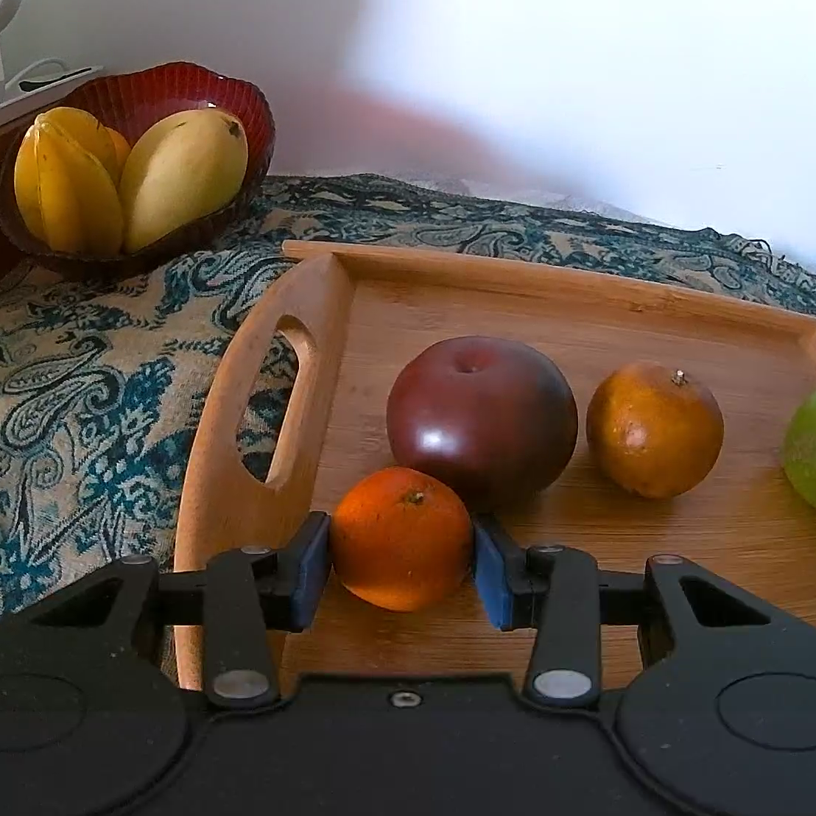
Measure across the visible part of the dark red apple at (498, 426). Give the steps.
True size: about 6.4 cm
Opposite edges: (404, 367), (564, 468)
Apparent size = sqrt((564 - 404)^2 + (468 - 367)^2) = 189 px
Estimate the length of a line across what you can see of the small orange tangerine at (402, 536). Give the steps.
True size: about 3.9 cm
Opposite edges: (402, 467), (402, 612)
Apparent size = 612 - 467 = 145 px
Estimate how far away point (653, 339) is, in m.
0.285
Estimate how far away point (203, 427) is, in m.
0.166
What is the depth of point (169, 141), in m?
0.291
